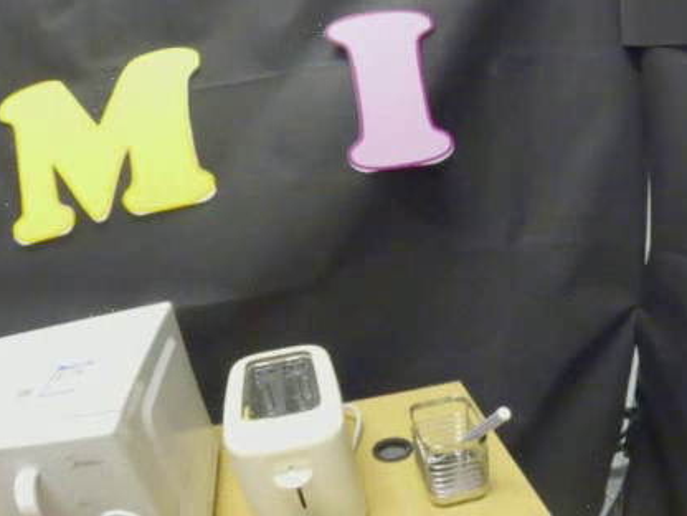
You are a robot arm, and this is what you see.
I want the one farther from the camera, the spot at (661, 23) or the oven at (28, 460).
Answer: The spot at (661, 23) is deeper.
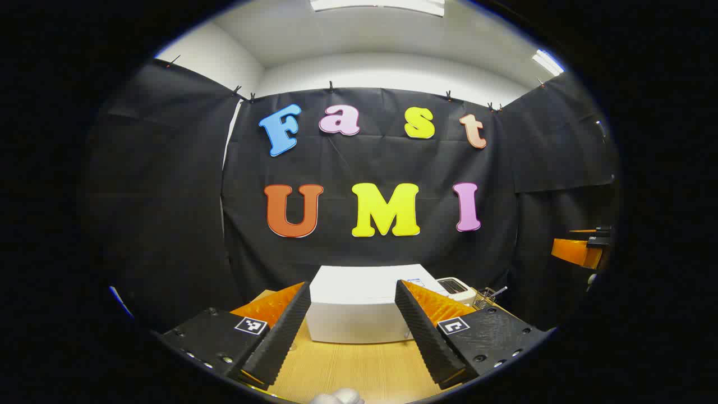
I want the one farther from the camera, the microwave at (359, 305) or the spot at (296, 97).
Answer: The spot at (296, 97) is deeper.
